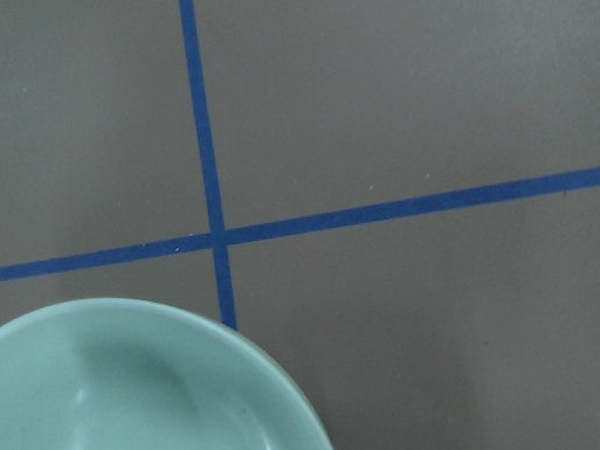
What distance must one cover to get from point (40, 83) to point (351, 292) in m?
0.247

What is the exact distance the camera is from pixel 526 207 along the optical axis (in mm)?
286

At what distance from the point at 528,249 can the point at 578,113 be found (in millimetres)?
76

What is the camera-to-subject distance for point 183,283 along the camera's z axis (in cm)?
32.1

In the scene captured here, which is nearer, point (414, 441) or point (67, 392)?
point (67, 392)

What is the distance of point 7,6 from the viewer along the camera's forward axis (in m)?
0.372

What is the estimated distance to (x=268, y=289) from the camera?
0.310 m

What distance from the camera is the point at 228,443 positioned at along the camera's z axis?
20.1cm

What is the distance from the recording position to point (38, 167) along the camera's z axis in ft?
1.155

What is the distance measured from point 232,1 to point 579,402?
0.981 ft

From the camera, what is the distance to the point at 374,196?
0.995 ft

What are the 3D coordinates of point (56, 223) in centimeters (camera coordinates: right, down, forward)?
(-15.5, -0.1, 34.4)

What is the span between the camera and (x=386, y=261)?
0.977ft

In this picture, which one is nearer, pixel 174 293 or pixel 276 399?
pixel 276 399

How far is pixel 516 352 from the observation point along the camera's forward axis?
0.278 metres

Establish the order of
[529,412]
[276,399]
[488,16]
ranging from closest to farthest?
[276,399]
[529,412]
[488,16]

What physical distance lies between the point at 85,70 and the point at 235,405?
25.5 cm

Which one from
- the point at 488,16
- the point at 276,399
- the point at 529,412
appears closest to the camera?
the point at 276,399

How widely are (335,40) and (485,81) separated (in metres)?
0.089

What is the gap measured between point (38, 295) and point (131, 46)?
16.9 cm

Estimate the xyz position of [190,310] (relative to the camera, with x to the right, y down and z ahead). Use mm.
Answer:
(-65, 51, 318)

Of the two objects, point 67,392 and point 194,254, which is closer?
point 67,392

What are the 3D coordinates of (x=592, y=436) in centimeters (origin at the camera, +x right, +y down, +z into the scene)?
(14.6, 10.6, 26.7)
